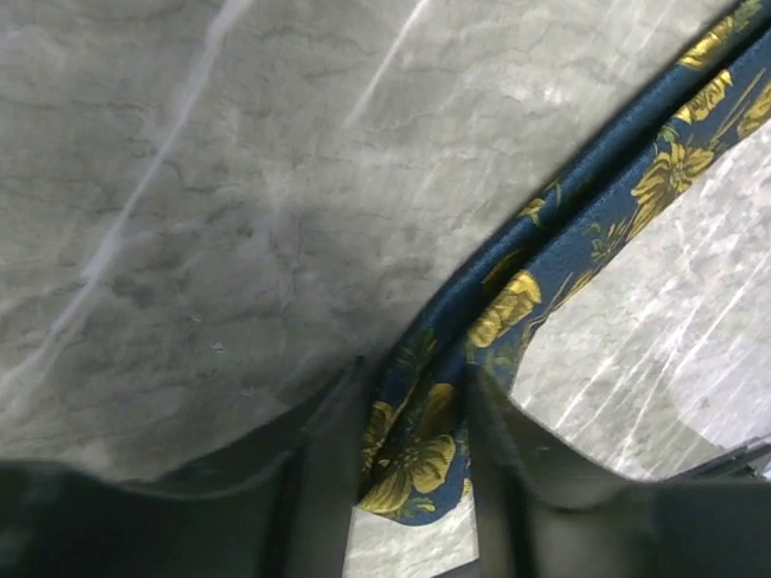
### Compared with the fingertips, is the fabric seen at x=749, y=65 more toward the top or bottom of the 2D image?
top

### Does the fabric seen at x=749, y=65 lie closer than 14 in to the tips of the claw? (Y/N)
Y

